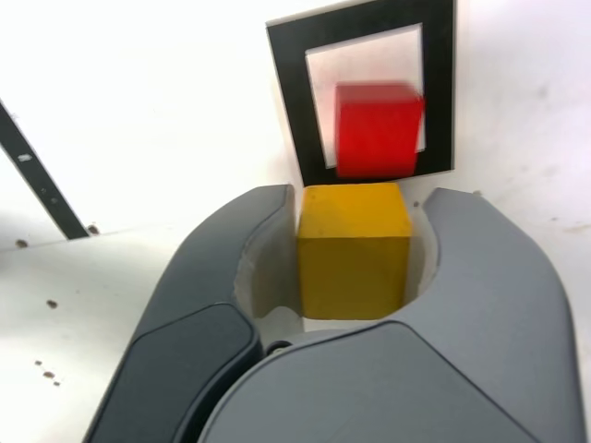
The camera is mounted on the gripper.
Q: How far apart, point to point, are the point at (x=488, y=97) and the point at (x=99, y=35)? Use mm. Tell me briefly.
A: Just about 221 mm.
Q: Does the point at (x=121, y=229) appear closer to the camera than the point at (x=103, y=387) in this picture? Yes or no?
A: Yes
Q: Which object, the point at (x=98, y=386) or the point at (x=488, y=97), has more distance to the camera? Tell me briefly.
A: The point at (x=98, y=386), by depth.
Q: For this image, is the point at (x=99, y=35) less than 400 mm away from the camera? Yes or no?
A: Yes
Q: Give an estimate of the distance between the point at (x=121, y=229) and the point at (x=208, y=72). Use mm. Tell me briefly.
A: Estimated: 137 mm.
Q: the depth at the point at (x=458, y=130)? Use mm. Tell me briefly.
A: 217 mm.
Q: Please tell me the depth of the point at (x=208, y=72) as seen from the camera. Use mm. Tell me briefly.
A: Approximately 205 mm.
